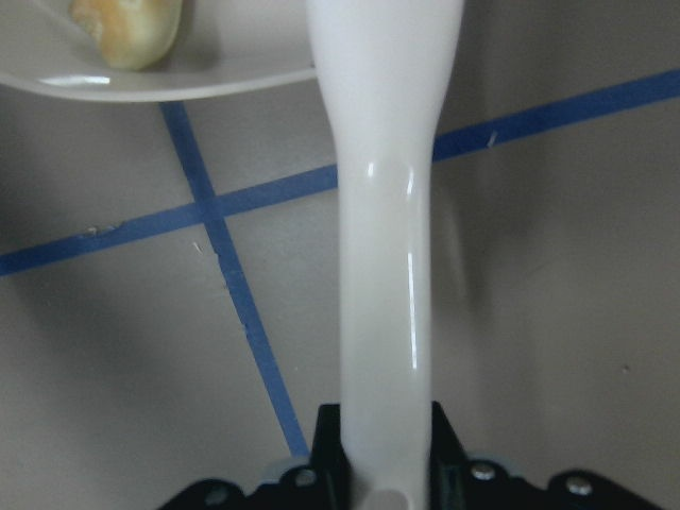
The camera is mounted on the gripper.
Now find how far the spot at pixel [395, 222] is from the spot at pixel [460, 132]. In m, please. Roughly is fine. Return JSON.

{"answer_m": 0.08}

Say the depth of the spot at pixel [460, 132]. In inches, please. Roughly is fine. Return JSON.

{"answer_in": 7}

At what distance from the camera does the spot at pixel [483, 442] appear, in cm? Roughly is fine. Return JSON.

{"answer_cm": 24}

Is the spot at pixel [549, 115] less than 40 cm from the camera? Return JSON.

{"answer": true}

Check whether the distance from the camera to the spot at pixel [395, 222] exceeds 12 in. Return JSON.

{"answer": false}

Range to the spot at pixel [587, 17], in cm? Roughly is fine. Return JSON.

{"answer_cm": 17}

